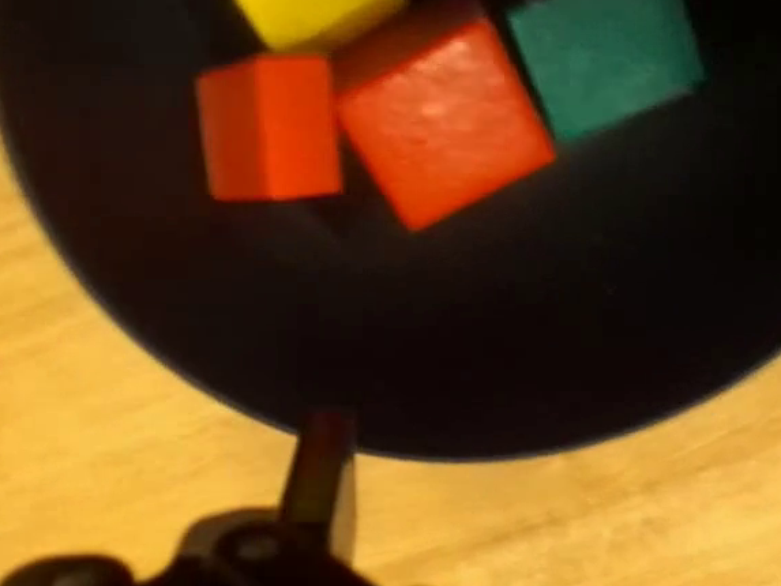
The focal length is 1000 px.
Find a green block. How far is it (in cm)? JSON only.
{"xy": [604, 36], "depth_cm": 20.4}
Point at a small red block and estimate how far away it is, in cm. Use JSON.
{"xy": [265, 97], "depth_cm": 19.5}
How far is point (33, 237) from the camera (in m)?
0.252
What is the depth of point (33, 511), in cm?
30.5
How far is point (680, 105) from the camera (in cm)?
23.5
